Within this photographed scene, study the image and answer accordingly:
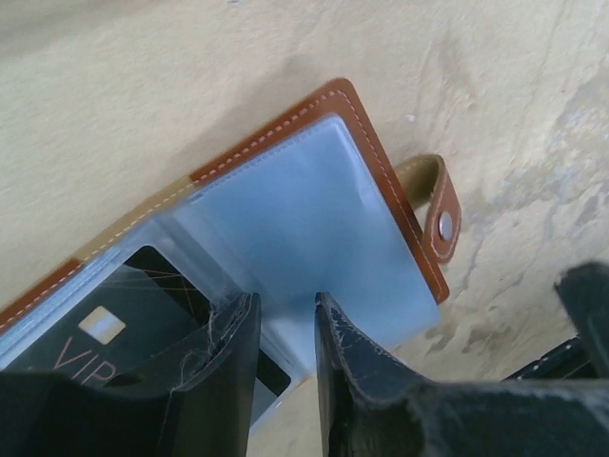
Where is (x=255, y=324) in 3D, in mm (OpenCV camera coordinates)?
(-15, 30, 128)

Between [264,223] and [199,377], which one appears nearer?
[199,377]

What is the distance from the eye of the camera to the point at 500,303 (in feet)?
0.76

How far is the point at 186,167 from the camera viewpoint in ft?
0.44

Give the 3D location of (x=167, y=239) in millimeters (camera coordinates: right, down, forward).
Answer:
(-44, 4, 132)

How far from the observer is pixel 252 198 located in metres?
0.13

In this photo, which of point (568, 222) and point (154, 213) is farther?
point (568, 222)

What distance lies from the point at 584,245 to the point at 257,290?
219 millimetres

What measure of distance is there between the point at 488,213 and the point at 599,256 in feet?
0.40

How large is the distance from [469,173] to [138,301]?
151 millimetres

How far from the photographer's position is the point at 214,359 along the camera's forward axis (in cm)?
8.4

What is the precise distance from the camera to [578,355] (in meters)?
0.28

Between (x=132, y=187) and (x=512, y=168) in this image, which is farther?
(x=512, y=168)

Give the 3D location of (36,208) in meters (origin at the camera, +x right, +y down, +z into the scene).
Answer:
(-0.078, -0.006, 0.118)

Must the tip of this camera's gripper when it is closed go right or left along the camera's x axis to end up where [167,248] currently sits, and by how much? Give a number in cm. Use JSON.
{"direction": "left", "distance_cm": 3.8}

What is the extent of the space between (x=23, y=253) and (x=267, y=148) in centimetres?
7.9

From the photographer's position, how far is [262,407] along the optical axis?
0.17 meters

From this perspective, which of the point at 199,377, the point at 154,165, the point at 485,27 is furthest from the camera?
the point at 485,27

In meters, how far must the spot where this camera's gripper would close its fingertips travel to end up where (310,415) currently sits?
0.08

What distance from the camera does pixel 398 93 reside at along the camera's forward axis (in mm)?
160

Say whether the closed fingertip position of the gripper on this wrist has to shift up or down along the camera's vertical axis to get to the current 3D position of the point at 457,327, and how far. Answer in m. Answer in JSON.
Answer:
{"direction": "down", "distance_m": 0.028}

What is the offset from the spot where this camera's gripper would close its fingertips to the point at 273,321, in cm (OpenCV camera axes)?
(-0.5, 0.9, 0.6)

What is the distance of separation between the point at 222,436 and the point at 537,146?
201 millimetres

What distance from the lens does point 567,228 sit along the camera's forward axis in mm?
238

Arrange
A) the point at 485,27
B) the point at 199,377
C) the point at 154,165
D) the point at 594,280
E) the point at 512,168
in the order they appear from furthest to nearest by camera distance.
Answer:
the point at 512,168
the point at 485,27
the point at 154,165
the point at 594,280
the point at 199,377

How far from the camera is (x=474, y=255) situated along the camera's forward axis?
0.684ft

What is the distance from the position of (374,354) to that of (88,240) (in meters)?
0.09
